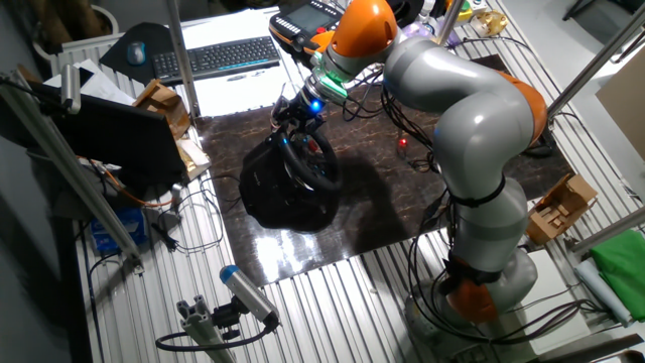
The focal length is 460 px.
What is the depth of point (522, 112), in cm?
77.5
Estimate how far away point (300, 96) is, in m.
1.160
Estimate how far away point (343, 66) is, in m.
1.069
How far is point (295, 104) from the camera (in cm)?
117.9
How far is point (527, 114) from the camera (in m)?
0.777
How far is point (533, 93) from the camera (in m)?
0.812
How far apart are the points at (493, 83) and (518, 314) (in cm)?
49.5
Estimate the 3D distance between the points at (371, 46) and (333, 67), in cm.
10.5
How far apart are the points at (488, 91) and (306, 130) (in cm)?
55.8
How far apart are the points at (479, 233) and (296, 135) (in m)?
0.570
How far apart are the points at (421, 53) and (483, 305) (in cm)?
52.1
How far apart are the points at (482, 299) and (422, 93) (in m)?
0.436
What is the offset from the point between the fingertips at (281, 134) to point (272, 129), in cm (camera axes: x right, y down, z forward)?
-2.2, -1.1, -2.5
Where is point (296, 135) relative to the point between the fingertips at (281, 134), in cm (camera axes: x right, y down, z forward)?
4.2, 0.3, -0.5
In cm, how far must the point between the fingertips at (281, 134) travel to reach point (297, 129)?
4.7
